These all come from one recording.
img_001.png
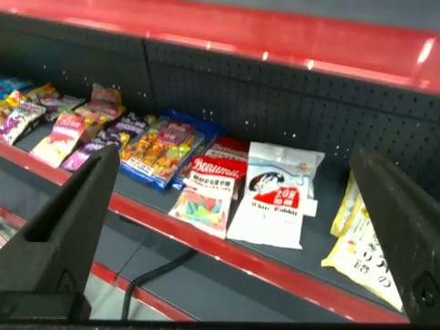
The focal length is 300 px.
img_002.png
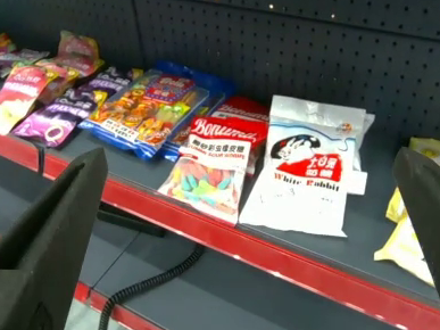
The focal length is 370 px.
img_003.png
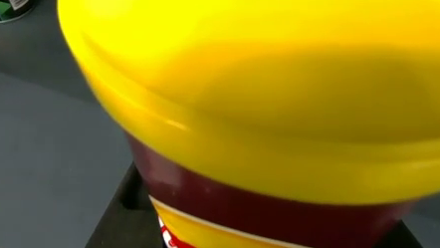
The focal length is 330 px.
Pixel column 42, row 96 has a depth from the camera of 11.6 inches.
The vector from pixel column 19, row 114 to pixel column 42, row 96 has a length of 1.0 inches.
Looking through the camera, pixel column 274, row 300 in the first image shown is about 35.4 inches away.
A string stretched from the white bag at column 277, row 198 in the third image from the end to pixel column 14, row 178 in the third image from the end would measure 47.1 inches.
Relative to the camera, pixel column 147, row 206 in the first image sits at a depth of 25.7 inches.
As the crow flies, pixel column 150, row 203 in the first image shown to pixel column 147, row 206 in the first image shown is 0.4 inches.
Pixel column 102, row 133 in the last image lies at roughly 10.8 inches from the camera.
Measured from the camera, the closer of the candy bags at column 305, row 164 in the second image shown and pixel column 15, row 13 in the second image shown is the candy bags at column 305, row 164 in the second image shown.
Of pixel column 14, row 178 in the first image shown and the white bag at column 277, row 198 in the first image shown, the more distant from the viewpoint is pixel column 14, row 178 in the first image shown.
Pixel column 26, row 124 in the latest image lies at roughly 10.7 inches from the camera.
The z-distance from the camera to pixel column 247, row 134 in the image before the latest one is 22.6 inches.
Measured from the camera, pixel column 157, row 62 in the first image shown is 30.2 inches away.
